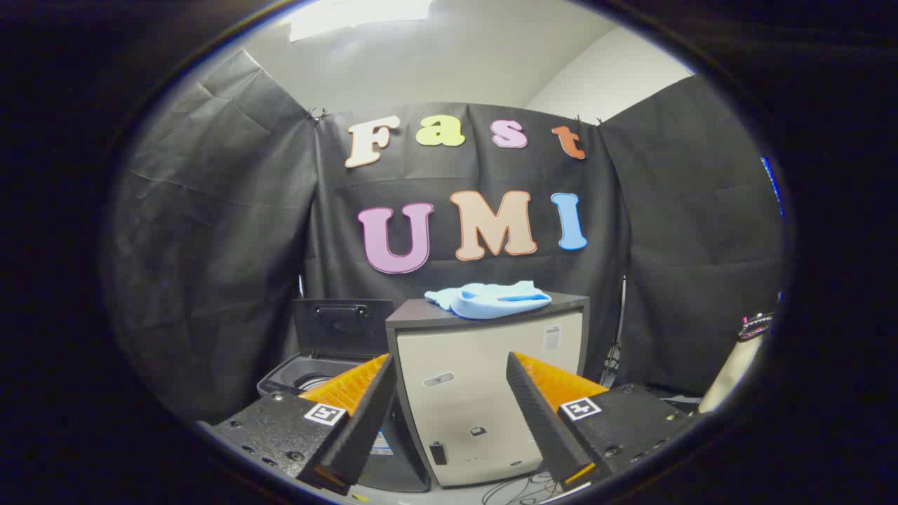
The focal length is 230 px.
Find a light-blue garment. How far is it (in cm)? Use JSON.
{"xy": [475, 300], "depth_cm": 35.1}
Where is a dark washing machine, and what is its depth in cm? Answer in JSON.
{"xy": [341, 325], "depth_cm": 61.4}
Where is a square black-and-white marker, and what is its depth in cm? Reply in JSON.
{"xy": [581, 407], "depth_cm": 6.2}
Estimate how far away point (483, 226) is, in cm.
87.1
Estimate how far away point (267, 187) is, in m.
0.597
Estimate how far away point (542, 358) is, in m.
0.377
